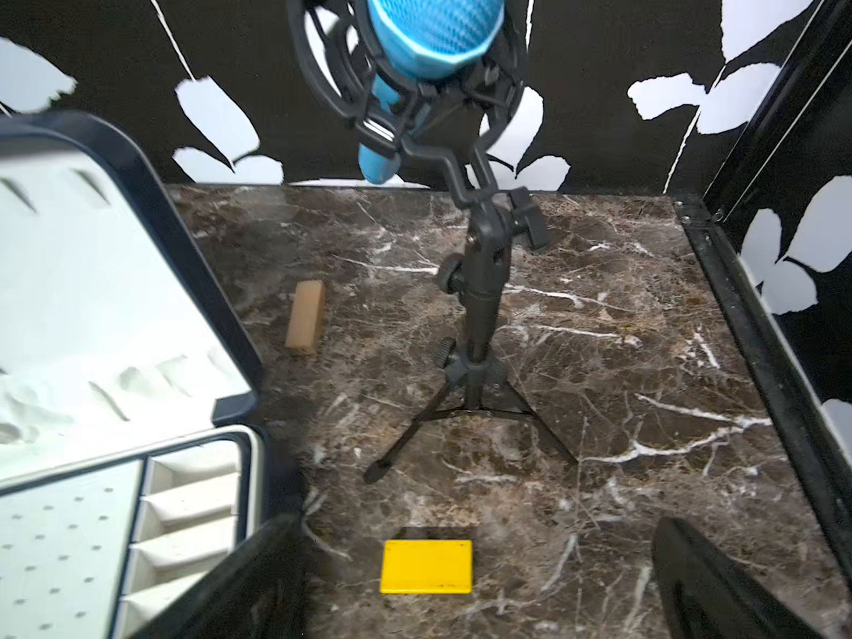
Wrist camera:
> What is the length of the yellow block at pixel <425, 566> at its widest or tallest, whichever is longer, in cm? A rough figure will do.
6 centimetres
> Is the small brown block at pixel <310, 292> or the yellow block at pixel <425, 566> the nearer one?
the yellow block
